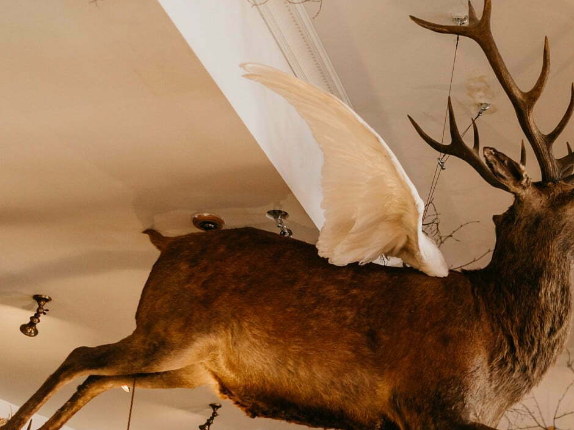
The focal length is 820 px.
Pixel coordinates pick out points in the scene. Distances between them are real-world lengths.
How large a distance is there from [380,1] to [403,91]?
50 centimetres

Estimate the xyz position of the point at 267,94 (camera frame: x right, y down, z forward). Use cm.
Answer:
(-6, -40, 281)

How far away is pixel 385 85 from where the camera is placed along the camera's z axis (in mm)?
3257

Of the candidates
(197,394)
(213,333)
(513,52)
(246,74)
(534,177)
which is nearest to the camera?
(246,74)

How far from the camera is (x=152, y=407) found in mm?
5896

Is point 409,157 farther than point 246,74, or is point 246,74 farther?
point 409,157

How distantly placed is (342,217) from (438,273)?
0.96 ft

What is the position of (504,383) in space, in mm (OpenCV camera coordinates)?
(531, 414, 1946)

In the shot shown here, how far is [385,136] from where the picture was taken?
3537 mm

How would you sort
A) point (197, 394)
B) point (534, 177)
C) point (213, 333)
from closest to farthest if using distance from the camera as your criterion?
1. point (213, 333)
2. point (534, 177)
3. point (197, 394)

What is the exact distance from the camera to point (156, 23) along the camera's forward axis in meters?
2.25

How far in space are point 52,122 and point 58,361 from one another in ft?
8.89

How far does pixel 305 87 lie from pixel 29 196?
1.64 meters

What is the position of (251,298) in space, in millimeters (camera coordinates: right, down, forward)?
(-90, 223, 2204)

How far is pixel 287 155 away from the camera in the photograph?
2963mm

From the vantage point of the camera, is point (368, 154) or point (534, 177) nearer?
point (368, 154)

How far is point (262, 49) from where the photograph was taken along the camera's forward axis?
2797 mm

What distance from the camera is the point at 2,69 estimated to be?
8.24 ft

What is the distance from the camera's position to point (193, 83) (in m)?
2.46

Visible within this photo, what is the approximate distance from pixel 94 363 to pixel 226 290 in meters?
0.43

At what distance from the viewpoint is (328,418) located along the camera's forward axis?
2.06 metres

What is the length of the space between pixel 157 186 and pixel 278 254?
898 mm
